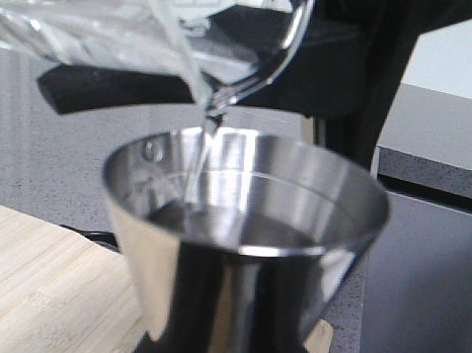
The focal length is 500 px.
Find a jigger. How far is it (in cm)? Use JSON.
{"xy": [234, 290], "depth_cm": 6.4}
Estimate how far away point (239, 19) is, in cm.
11.3
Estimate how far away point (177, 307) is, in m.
0.071
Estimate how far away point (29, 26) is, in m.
0.098
